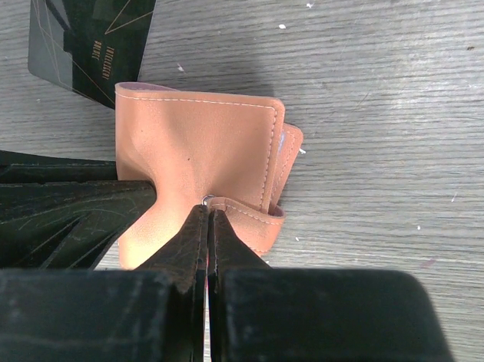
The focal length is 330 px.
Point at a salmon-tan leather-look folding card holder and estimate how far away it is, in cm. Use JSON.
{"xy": [207, 143], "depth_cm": 13.9}
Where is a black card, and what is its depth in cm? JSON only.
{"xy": [90, 27], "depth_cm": 14.3}
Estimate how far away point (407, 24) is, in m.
0.119
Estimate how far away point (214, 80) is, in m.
0.143
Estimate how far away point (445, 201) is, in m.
0.147
